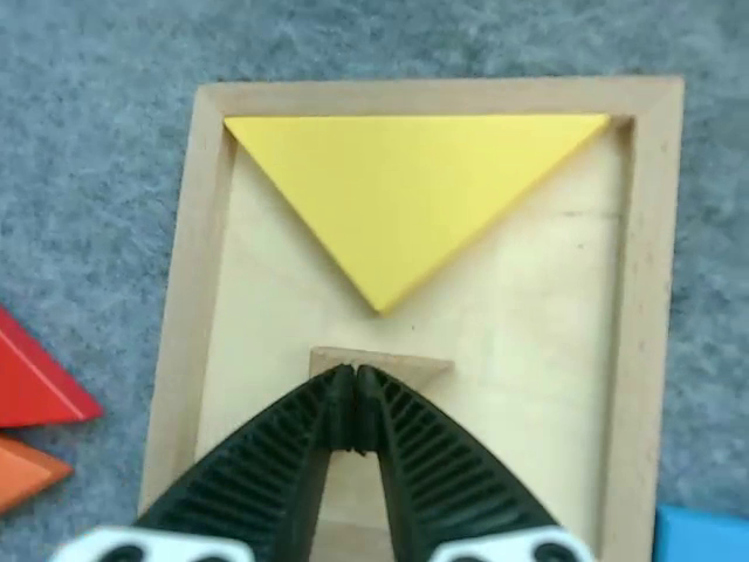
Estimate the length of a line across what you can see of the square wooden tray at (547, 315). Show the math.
Actual size ≈ 11.9 cm
Edge pixels: (169, 281), (666, 321)
Apparent size = √((666 − 169)² + (321 − 281)²) = 499 px
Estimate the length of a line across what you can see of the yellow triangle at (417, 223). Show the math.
Actual size ≈ 4.1 cm
Edge pixels: (417, 116), (418, 285)
Apparent size = √((418 − 417)² + (285 − 116)²) = 169 px
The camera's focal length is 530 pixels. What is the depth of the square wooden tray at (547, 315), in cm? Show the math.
Depth = focal length × actual size ÷ apparent size = 530 × 11.9 ÷ 499 = 12.6 cm
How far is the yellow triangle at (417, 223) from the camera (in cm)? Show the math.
Depth = focal length × actual size ÷ apparent size = 530 × 4.1 ÷ 169 = 12.9 cm
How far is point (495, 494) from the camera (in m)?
0.09
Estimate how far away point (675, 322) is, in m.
0.12
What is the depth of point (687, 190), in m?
0.12
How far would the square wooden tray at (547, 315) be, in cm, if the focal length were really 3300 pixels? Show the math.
Depth = focal length × actual size ÷ apparent size = 3300 × 11.9 ÷ 499 = 78.7 cm
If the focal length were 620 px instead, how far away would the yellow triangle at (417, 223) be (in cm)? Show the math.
Depth = focal length × actual size ÷ apparent size = 620 × 4.1 ÷ 169 = 15.0 cm
